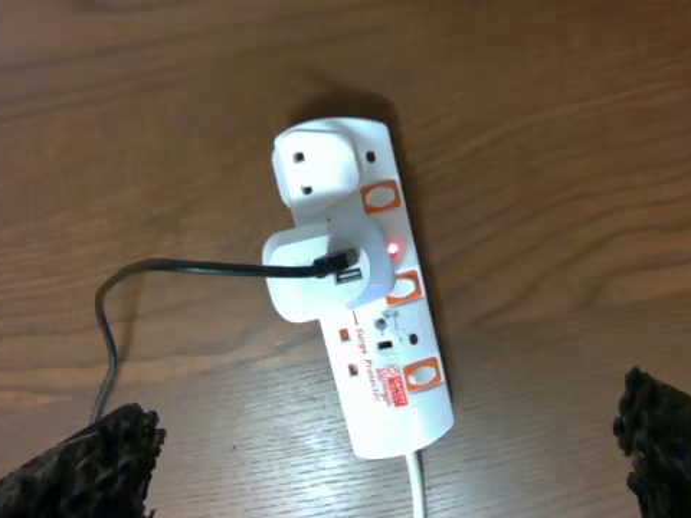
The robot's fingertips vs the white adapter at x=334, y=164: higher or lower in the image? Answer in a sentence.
The robot's fingertips are lower in the image.
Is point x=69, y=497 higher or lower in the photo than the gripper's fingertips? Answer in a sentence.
In the photo, point x=69, y=497 appears lower than the gripper's fingertips.
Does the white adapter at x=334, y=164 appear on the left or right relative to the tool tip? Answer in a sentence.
With the gripper as reference, the white adapter at x=334, y=164 sits to the left.
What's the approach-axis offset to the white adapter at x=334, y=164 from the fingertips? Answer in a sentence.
Counting only the direction the gripper points, the white adapter at x=334, y=164 is ahead of the jaw tips by 0.189 metres.
